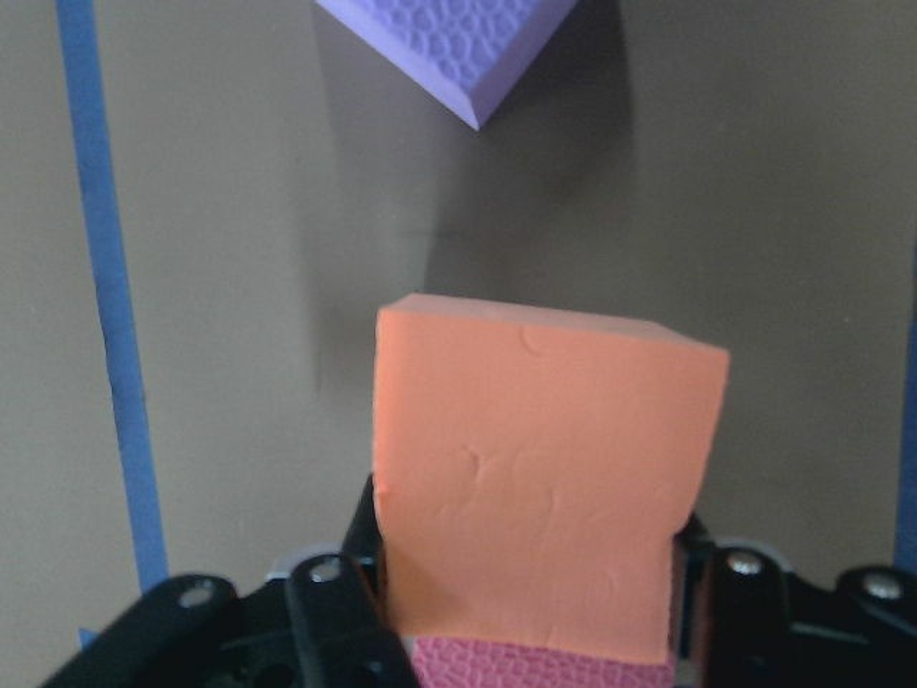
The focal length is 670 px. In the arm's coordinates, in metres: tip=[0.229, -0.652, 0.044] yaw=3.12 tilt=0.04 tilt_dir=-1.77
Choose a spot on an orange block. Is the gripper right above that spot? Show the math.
Orange block: pixel (542, 440)
Where the gripper would land: (518, 504)
Error right in the image: about 0.002 m
Error up in the image: about 0.026 m
Image right, in the arm's axes = (cos(yaw), sin(yaw)) = (cos(3.12), sin(3.12)) = (-1.000, 0.022)
Image up, in the arm's axes = (-sin(yaw), cos(yaw)) = (-0.022, -1.000)
Move = error right * image right + error up * image up = 0.002 * (-1.000, 0.022) + 0.026 * (-0.022, -1.000) = (-0.003, -0.026) m
Target = tip + move = (0.229, -0.652) + (-0.003, -0.026) = (0.226, -0.678) m
Length of the move = sqrt((-0.003)^2 + (-0.026)^2) = 0.026 m
Lined up (within 0.02 m)? 0.026 >= 0.02, so no
